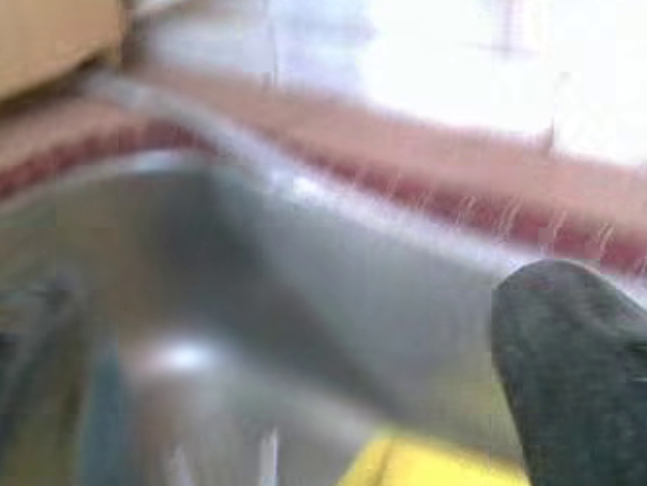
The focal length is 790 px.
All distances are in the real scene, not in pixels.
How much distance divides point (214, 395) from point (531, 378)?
0.38 meters

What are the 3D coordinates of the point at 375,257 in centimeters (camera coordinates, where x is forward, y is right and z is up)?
(35.8, 2.3, -0.6)

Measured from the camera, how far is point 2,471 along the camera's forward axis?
62 millimetres

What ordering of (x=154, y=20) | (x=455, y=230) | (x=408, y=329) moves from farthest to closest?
(x=154, y=20) → (x=408, y=329) → (x=455, y=230)

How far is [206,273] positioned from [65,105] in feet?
0.48

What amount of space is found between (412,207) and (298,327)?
0.373 ft

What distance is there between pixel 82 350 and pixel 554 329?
5.4cm

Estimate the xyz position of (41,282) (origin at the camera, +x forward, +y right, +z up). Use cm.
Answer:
(8.8, -3.3, -0.5)

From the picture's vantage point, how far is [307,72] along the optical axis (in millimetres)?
460

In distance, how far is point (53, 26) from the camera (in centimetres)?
46.9

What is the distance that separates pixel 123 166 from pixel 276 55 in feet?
0.38

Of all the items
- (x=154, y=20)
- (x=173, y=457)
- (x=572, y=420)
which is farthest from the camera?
(x=154, y=20)

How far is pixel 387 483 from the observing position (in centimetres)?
36.9

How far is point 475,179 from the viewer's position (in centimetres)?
35.3

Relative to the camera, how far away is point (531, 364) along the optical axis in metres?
0.09

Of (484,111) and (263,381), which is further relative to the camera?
(263,381)

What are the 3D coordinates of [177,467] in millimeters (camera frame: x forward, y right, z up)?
(421, -80, -122)

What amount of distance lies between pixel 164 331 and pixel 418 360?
0.17m

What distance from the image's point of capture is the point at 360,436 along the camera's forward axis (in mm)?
409

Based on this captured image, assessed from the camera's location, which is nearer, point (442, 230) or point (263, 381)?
point (442, 230)

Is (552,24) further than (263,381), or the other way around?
(263,381)

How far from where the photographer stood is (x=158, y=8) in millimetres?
512

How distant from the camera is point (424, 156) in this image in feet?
1.24
